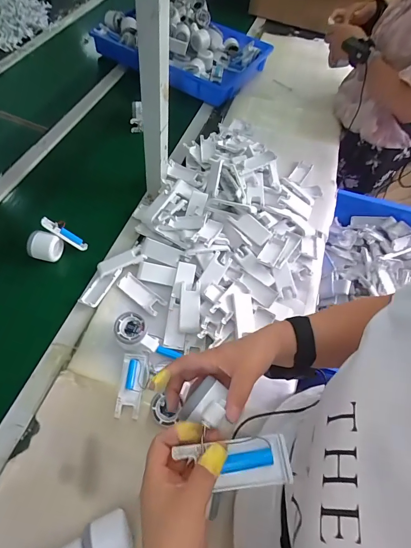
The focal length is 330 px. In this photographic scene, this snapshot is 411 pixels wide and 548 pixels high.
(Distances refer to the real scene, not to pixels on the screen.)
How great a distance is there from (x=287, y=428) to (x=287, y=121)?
844 mm

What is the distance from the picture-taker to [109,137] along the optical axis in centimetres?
94.9

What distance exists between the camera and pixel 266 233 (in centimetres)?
70.9

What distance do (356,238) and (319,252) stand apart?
193mm

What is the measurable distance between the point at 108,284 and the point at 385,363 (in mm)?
516

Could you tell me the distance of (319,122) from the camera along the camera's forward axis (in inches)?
38.76

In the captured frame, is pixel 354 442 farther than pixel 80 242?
No

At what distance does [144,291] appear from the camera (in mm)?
661

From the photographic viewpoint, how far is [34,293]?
62.9 centimetres

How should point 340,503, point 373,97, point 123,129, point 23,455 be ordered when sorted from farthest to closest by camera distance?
point 123,129 → point 373,97 → point 23,455 → point 340,503

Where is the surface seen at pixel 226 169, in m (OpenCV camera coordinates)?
(0.048, -0.245, 0.758)

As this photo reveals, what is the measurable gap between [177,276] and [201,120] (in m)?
0.55

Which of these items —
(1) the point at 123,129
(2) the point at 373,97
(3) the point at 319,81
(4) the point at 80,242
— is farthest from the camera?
(3) the point at 319,81

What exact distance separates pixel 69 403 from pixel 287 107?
41.03 inches

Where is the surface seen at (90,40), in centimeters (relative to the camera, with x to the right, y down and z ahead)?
(-35.6, -72.5, 97.3)

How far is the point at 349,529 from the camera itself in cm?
21.3

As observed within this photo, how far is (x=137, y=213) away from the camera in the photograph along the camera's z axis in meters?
0.75

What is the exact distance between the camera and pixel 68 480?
0.51m

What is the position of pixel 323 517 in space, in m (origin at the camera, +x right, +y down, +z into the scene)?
(0.077, 0.159, 0.225)

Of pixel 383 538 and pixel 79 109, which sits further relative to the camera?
pixel 79 109

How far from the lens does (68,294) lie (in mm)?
648

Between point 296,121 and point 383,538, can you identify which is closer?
point 383,538

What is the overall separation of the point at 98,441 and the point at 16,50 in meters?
1.14
